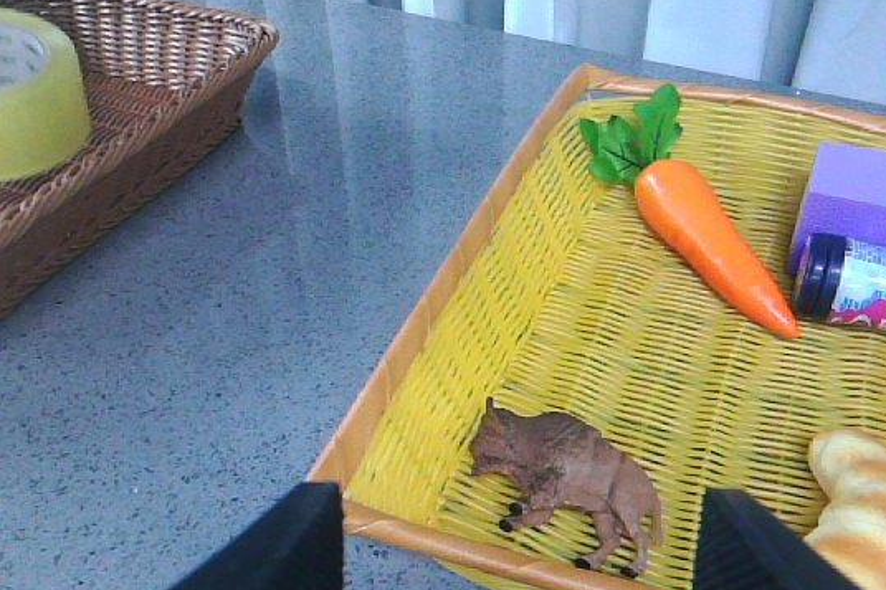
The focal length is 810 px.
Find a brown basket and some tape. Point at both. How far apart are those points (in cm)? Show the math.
Brown basket: pixel (169, 63), depth ≈ 62.0 cm
Tape: pixel (43, 116), depth ≈ 50.3 cm
Difference in the image plane ≈ 7.7 cm
Depth difference = 62.0 - 50.3 = 11.7 cm
Straight-line distance = √(difference in the image plane² + depth difference²) = √(7.7² + 11.7²) = 14.0 cm
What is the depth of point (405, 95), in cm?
65.0
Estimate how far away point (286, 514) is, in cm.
9.9
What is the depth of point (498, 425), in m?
0.356
